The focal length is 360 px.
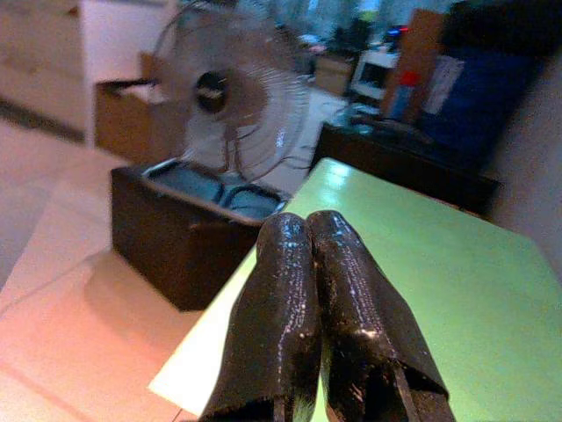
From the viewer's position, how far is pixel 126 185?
38.82 inches

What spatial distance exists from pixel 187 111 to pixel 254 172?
0.233 meters

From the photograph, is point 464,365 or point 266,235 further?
point 464,365

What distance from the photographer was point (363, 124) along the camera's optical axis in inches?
43.12

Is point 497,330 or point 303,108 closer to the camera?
point 497,330

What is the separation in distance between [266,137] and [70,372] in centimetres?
71.1

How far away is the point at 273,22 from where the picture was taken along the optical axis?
788mm

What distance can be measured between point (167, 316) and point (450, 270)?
74.5 cm

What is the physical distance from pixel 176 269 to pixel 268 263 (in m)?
0.921

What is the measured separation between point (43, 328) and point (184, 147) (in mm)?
579

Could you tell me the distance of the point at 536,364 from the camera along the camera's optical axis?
391mm

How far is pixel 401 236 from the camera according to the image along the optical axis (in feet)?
1.841

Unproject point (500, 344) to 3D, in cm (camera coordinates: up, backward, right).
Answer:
(-15.6, -40.3, 25.0)

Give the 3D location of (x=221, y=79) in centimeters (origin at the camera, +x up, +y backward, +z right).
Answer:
(29.3, -82.5, -13.6)

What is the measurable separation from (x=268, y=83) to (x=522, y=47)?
0.682m

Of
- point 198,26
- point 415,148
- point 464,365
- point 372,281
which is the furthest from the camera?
point 415,148

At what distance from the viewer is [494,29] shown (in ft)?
3.073

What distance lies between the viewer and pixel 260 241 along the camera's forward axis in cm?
8.4

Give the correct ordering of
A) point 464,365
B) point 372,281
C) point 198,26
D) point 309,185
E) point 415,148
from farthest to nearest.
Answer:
point 415,148 → point 198,26 → point 309,185 → point 464,365 → point 372,281

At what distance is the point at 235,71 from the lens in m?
0.829

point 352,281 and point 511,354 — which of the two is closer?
point 352,281

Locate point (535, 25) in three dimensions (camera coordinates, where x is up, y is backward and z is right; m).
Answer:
(0.454, -0.898, 0.643)

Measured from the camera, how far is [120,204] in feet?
3.390
